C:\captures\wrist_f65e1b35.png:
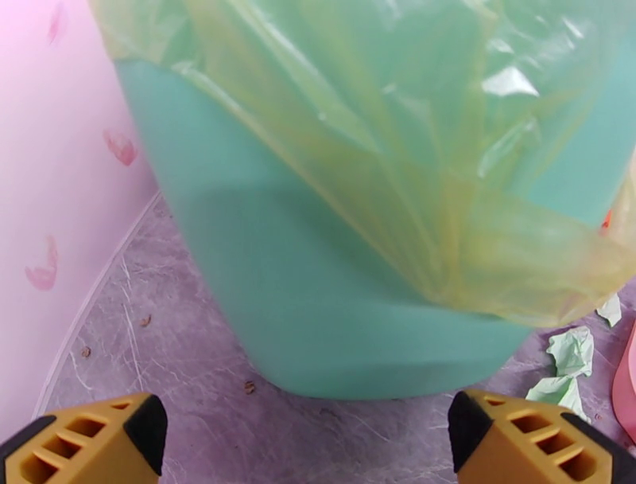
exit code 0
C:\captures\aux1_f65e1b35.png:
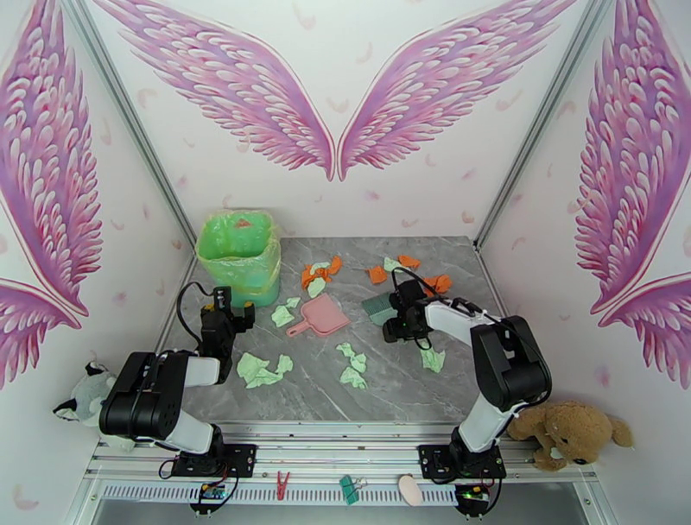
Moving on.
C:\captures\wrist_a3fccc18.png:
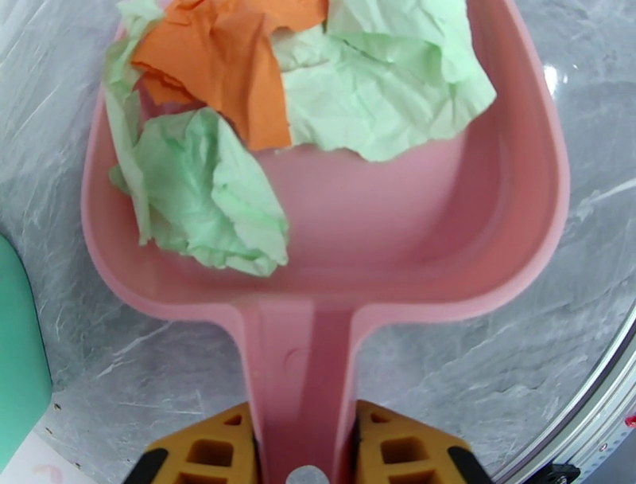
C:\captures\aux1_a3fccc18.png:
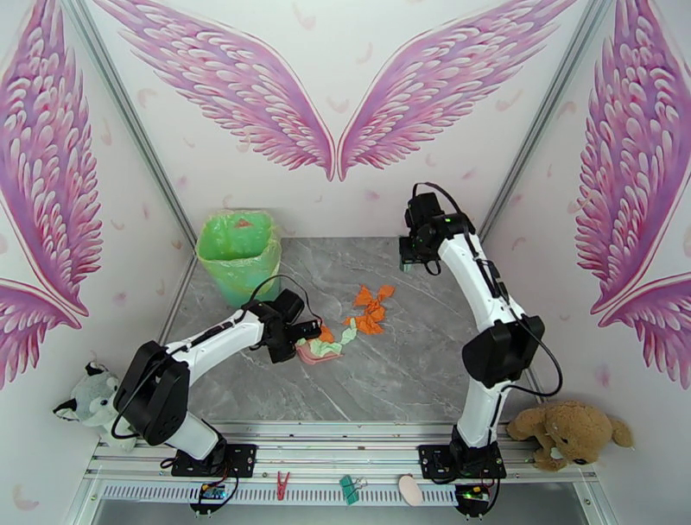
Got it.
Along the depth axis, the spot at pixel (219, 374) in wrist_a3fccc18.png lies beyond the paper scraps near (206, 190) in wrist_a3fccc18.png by 3.1 inches.
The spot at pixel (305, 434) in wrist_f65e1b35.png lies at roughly 6.7 inches from the camera.
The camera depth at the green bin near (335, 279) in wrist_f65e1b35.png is 3.7 inches.
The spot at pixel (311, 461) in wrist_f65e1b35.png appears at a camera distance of 6.2 inches.
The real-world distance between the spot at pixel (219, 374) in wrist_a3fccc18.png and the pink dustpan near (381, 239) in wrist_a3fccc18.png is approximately 4.6 inches.
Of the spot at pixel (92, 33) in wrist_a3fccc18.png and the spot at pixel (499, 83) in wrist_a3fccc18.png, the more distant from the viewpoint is the spot at pixel (92, 33) in wrist_a3fccc18.png.
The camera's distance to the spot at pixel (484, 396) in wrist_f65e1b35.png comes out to 3.2 inches.
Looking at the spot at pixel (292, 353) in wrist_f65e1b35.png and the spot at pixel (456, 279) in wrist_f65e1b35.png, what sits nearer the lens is the spot at pixel (456, 279) in wrist_f65e1b35.png.
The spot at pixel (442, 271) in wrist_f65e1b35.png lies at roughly 2.7 inches from the camera.
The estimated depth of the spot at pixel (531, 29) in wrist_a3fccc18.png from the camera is 3.5 inches.
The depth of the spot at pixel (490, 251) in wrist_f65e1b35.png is 2.7 inches.
